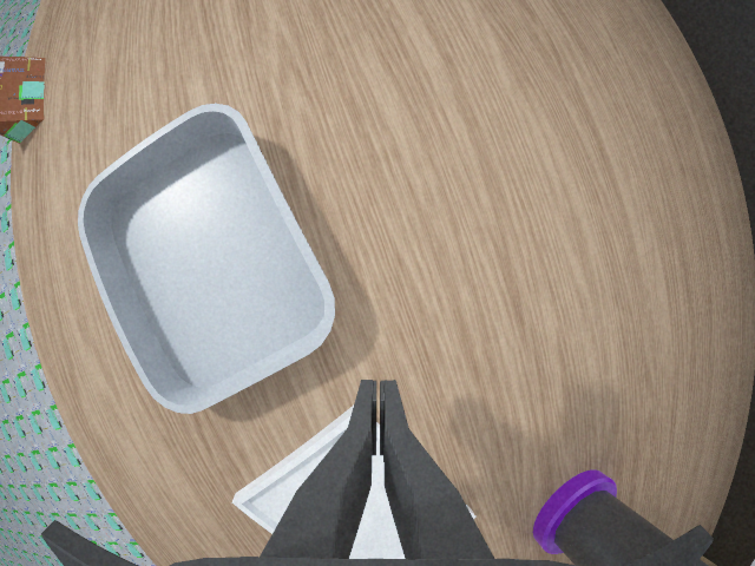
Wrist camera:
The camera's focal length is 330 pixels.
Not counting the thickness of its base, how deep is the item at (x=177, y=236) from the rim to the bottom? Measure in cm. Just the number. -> 3.0
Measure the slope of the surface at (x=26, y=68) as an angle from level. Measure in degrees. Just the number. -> 58
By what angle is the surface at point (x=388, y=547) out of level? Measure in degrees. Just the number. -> 0
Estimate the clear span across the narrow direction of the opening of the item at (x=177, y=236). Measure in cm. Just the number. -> 10.6
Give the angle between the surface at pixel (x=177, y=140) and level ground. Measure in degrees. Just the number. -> 90
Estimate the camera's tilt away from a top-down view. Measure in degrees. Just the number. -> 8
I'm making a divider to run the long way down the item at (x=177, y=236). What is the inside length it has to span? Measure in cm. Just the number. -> 13.3
